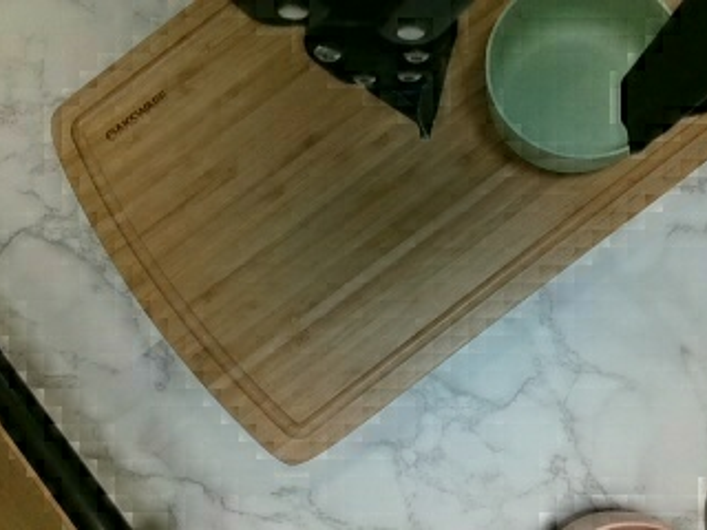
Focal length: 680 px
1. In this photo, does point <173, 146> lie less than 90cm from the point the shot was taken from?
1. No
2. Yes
2.
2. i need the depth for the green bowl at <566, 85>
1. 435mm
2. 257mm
1.
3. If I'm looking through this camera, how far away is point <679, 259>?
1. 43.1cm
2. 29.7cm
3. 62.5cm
1.
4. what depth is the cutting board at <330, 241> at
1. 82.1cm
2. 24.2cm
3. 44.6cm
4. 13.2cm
3.
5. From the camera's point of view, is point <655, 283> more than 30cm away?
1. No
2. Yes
2.
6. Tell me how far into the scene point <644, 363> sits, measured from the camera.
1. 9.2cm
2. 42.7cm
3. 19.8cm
2.
